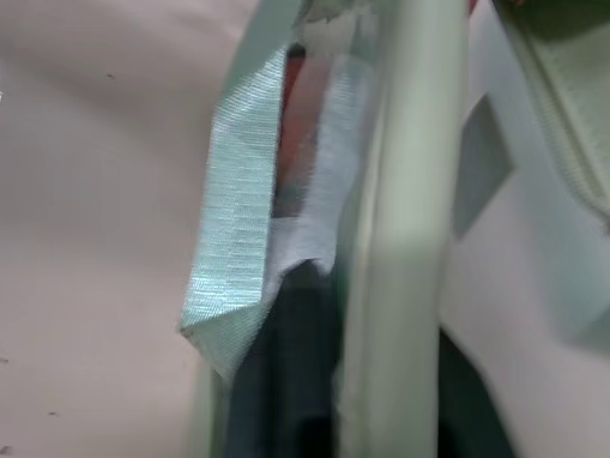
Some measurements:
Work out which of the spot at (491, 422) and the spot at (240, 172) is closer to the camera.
The spot at (491, 422).

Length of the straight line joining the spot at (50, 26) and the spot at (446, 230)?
Somewhere around 277 mm.

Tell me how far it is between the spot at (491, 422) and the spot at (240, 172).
Best guess: 84 mm.

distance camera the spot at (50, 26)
Maybe 258 mm.

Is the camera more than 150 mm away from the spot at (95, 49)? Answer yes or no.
yes

